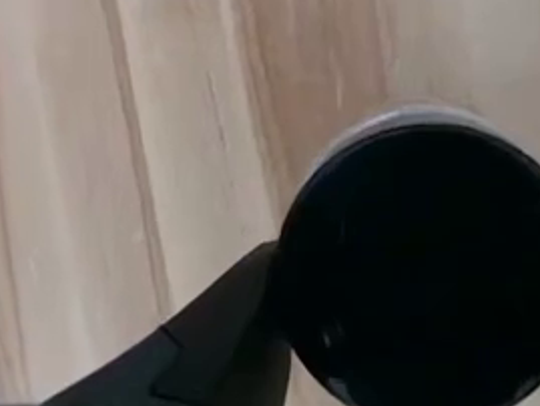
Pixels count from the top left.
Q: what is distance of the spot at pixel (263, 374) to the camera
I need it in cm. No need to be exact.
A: That's 8 cm.
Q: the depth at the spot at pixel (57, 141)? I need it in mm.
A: About 283 mm.
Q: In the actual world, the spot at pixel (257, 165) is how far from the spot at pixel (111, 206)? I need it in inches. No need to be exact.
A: 3 in
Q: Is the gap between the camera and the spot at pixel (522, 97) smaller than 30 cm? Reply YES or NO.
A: YES
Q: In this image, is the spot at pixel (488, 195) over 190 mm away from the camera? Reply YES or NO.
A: NO
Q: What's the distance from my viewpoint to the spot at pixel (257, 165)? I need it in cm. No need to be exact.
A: Close to 24 cm.
